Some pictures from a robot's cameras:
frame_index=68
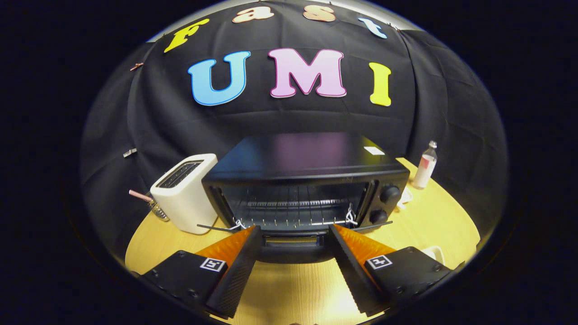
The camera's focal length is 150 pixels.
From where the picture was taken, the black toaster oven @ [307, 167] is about 20 cm away.
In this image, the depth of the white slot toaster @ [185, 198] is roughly 21 cm.
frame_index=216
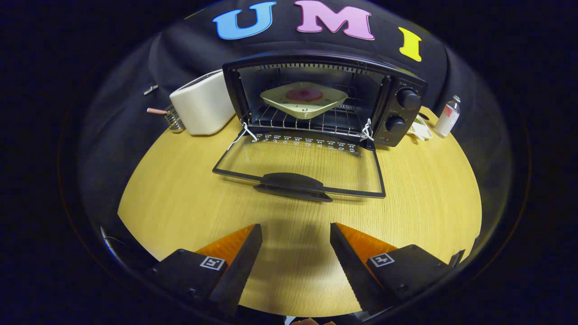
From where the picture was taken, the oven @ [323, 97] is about 25 cm away.
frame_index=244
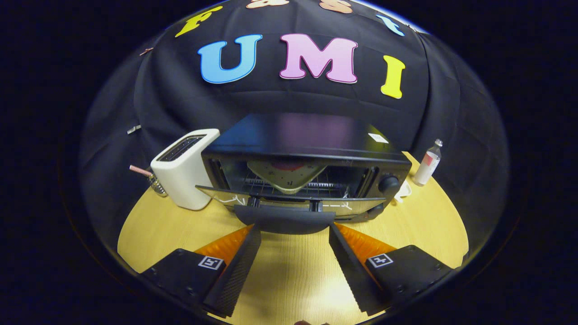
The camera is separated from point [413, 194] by 33 cm.
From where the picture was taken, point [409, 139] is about 74 cm away.
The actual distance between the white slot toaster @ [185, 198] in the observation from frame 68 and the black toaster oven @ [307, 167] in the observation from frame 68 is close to 22 cm.
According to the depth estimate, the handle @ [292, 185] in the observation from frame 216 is 18 cm from the camera.
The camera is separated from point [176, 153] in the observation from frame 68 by 59 cm.
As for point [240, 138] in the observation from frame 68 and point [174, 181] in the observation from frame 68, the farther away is point [240, 138] in the observation from frame 68.
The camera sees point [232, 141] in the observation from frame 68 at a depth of 66 cm.
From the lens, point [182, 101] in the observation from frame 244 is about 51 cm away.
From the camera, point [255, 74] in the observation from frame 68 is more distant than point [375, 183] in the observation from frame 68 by 32 cm.
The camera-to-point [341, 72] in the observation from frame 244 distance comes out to 51 cm.
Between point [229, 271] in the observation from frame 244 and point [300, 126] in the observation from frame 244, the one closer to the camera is point [229, 271] in the observation from frame 244.
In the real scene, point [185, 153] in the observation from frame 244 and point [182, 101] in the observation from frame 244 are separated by 55 cm, point to point.
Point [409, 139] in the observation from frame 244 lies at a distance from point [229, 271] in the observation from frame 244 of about 110 cm.
